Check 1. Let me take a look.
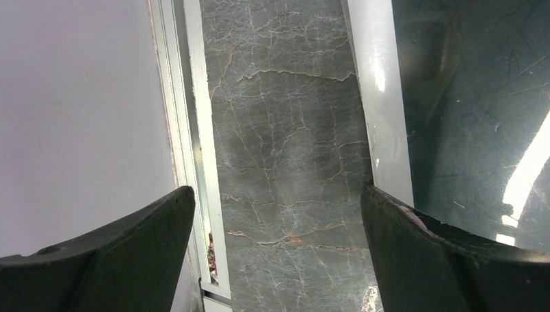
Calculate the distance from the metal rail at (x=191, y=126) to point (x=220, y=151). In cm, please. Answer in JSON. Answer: {"result_cm": 4.1}
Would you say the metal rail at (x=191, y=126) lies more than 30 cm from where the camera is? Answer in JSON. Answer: {"result": false}
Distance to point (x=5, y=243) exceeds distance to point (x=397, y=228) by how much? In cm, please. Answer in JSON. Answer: {"result_cm": 6.3}
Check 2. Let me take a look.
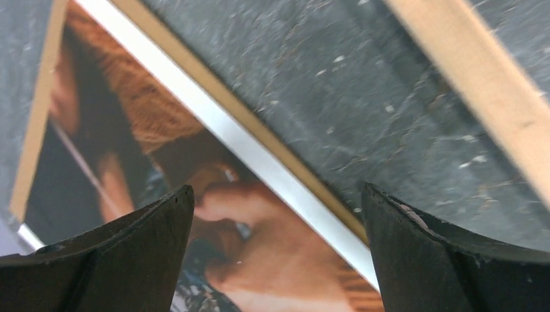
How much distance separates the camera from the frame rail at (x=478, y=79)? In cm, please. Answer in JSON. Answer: {"result_cm": 11.6}
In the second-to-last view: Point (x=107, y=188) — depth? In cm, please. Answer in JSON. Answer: {"result_cm": 21.7}
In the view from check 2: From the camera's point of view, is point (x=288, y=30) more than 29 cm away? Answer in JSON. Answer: {"result": false}
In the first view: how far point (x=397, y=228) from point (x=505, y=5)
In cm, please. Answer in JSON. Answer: {"result_cm": 8.8}
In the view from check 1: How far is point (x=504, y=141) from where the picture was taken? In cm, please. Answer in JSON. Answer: {"result_cm": 11.6}
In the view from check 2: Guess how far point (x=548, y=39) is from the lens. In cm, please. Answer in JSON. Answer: {"result_cm": 10.3}
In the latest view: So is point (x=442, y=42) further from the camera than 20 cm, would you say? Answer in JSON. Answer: {"result": false}
